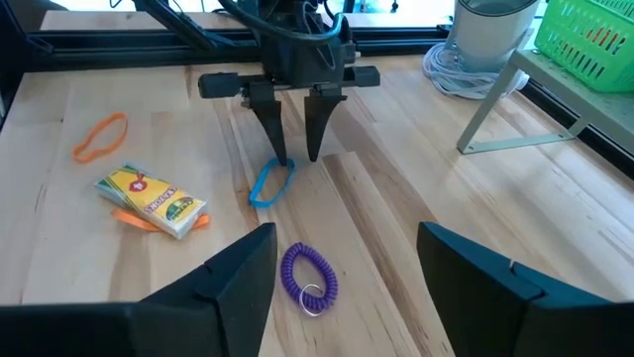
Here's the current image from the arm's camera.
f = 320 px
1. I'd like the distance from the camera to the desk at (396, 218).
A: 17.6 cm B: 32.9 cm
B
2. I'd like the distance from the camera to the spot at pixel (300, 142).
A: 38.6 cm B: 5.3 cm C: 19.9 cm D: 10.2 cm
A
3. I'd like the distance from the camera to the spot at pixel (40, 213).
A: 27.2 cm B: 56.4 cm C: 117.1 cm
A
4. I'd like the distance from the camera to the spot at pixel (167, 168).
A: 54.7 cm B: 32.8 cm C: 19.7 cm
B
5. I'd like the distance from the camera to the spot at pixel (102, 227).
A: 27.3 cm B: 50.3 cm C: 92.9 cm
A
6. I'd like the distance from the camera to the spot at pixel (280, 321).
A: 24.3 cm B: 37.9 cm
A
